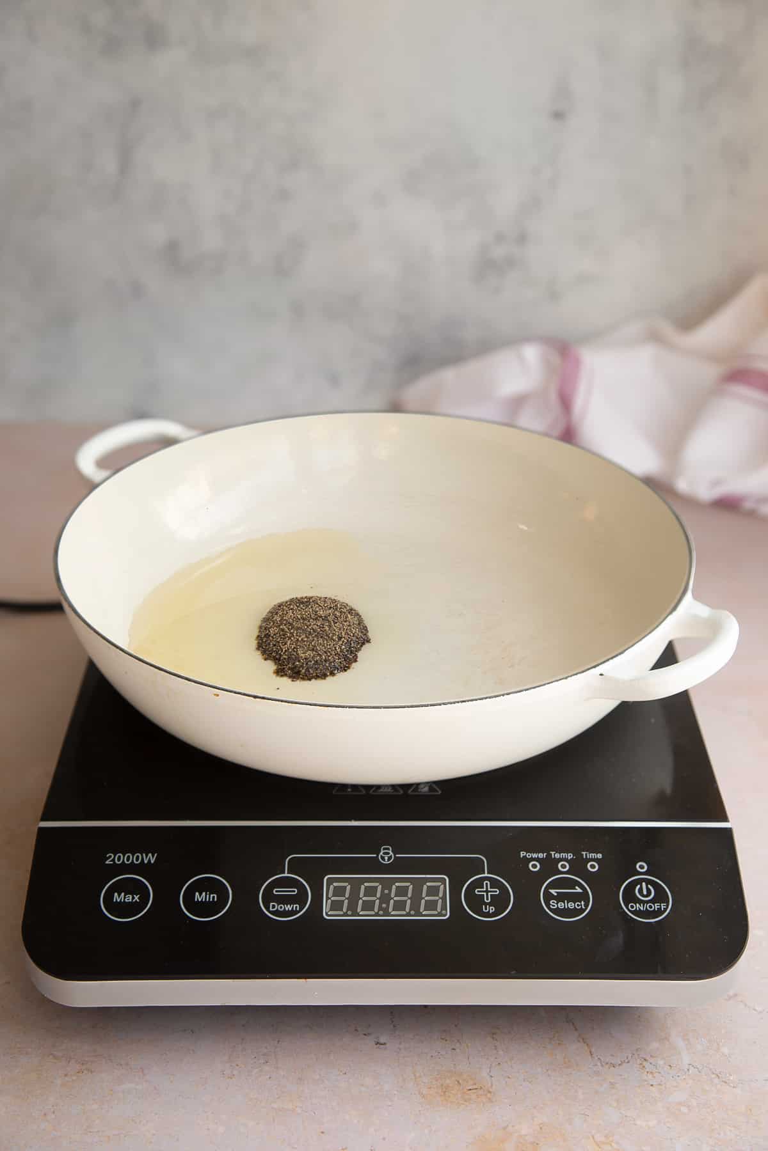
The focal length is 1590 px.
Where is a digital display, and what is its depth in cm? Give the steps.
Location: (386, 897)
Opposite edges: (324, 897), (447, 897)
Apparent size = 447 − 324 = 123 px
Real size ≈ 5.0 cm
Distance from the camera = focal length × real size / apparent size = 1590 × 5.0 / 123 = 64.6 cm
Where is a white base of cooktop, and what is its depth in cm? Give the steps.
Location: (384, 991)
Opposite edges: (32, 979), (729, 985)
Apparent size = √((729 − 32)² + (985 − 979)²) = 697 px
Real size ≈ 27.5 cm
Distance from the camera = focal length × real size / apparent size = 1590 × 27.5 / 697 = 62.7 cm
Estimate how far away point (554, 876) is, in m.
0.650
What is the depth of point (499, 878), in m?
0.649
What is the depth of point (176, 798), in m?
0.682
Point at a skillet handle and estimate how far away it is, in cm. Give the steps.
Location: (685, 667)
Opposite edges: (591, 697), (736, 621)
Apparent size = √((736 − 591)² + (697 − 621)²) = 164 px
Real size ≈ 6.5 cm
Distance from the camera = focal length × real size / apparent size = 1590 × 6.5 / 164 = 63.0 cm
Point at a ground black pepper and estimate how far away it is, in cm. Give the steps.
Location: (312, 637)
Opposite edges: (256, 640), (368, 634)
Apparent size = √((368 − 256)² + (640 − 634)²) = 112 px
Real size ≈ 5.3 cm
Distance from the camera = focal length × real size / apparent size = 1590 × 5.3 / 112 = 75.2 cm
